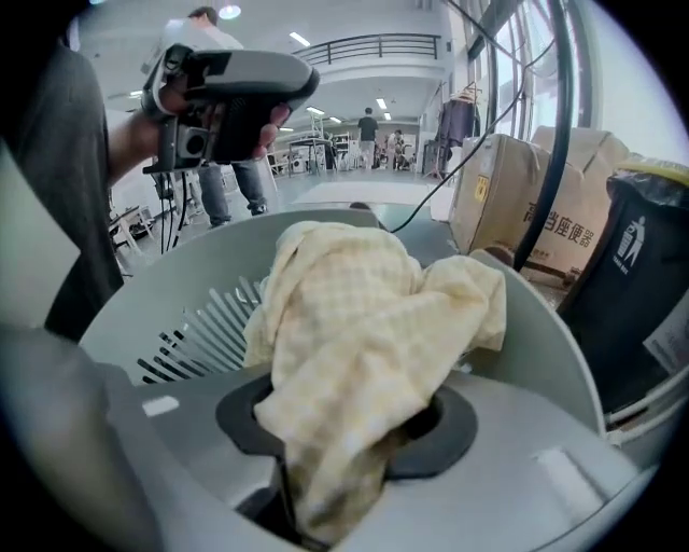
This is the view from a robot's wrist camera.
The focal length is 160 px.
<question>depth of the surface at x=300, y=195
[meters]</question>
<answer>Its depth is about 1.503 m.</answer>
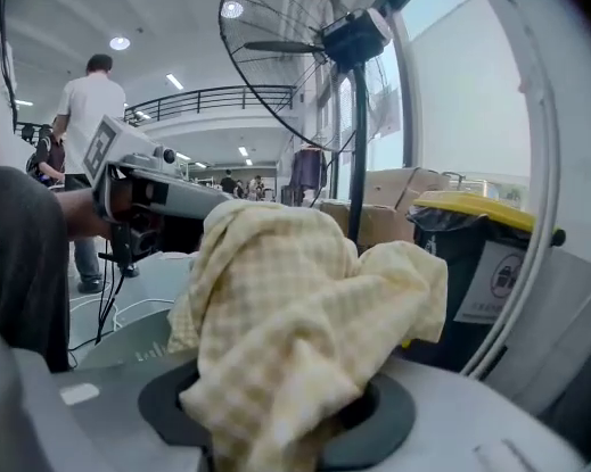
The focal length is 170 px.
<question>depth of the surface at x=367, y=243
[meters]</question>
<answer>Its depth is about 0.779 m.</answer>
